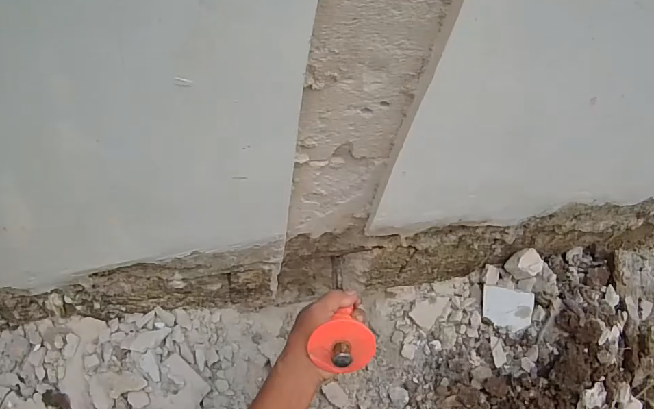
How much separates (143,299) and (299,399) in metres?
0.291

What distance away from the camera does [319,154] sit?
0.427 meters

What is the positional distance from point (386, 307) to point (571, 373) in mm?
371

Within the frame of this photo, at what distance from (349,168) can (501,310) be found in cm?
49.3

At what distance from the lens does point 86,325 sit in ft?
1.845

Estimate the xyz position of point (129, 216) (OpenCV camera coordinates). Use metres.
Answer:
(-0.206, 0.007, 0.410)

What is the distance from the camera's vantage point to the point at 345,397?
70.9 cm

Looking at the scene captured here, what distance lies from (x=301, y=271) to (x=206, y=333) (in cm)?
19.4

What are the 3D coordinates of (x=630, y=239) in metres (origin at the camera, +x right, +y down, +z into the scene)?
(0.757, 0.062, 0.862)

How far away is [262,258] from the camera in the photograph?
0.539 metres

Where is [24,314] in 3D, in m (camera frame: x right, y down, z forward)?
(-0.474, 0.147, 0.516)

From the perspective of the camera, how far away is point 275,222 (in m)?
0.476

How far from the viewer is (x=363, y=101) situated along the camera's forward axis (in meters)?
0.376

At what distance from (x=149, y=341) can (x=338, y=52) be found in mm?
486

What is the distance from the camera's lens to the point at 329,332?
463mm

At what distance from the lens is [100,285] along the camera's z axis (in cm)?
51.4

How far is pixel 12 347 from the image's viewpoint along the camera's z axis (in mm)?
523
